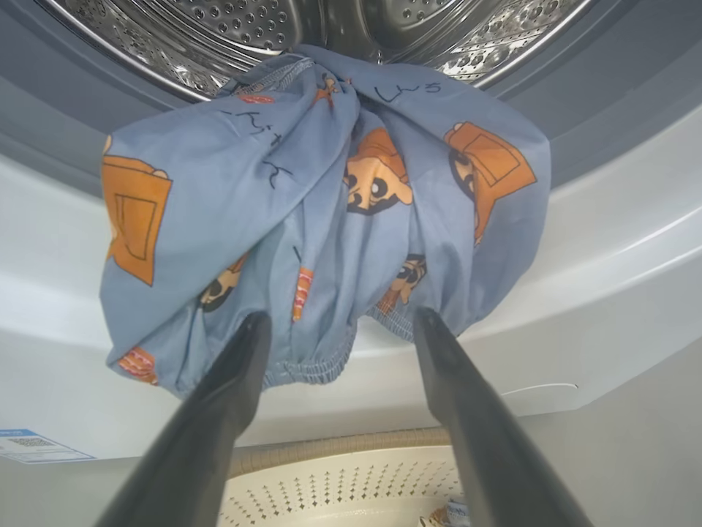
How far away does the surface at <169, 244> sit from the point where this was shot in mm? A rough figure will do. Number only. 120
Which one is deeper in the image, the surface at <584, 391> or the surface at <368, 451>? surface at <584, 391>
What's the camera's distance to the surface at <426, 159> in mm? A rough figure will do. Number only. 139
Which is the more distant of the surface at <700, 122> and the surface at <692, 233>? surface at <692, 233>
